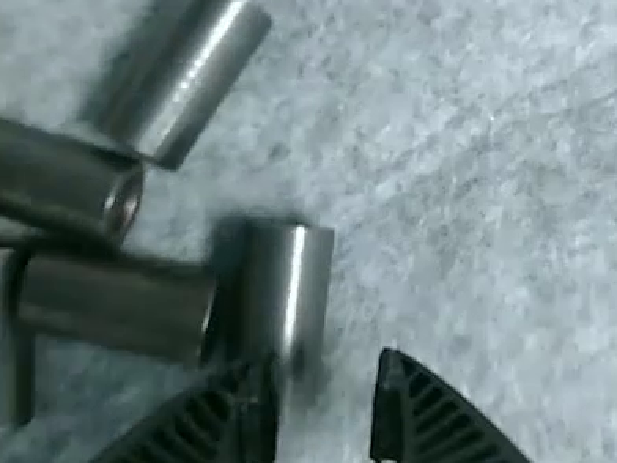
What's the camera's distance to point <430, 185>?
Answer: 5.5 in.
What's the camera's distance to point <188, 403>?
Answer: 4.3 in.
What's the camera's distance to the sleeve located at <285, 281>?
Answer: 5.1 in.
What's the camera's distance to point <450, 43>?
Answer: 5.5 in.
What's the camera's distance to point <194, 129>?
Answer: 5.2 in.
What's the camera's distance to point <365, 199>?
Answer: 5.5 in.
